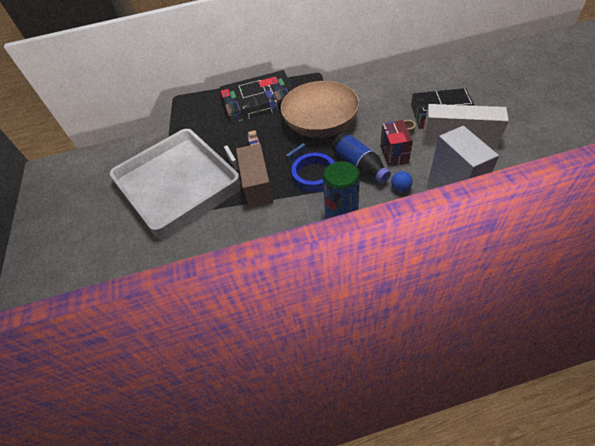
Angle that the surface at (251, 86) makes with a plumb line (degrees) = 90°
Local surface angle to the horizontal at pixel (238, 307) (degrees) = 90°
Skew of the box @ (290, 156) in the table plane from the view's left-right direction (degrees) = 42°
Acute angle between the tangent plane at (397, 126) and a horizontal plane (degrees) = 0°
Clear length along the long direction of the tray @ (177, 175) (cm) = 22.0 centimeters
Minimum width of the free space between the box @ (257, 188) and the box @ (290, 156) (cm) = 5.0 centimeters
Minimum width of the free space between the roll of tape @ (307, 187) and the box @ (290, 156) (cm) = 2.3 centimeters
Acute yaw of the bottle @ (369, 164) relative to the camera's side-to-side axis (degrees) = 55°
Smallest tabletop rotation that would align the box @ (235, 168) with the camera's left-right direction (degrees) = 64°
